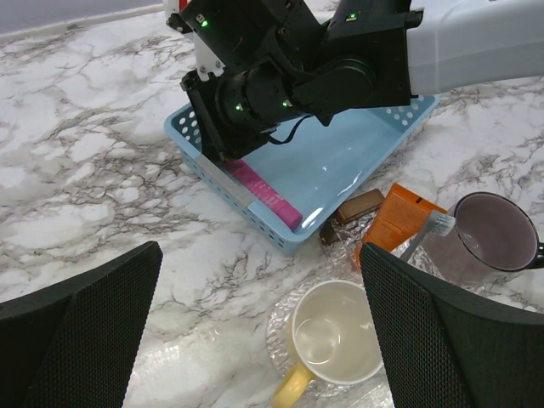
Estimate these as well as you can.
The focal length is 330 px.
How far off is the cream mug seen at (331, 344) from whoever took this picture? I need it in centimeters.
Approx. 35.3 cm
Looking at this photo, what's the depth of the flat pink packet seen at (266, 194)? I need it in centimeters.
Approx. 40.6 cm
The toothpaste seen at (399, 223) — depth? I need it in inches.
Approx. 11.3 in
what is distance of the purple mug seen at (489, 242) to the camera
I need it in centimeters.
Approx. 39.7 cm
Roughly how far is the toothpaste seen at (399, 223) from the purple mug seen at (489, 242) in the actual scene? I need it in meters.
Approx. 0.188 m
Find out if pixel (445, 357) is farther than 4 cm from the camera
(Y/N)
Y
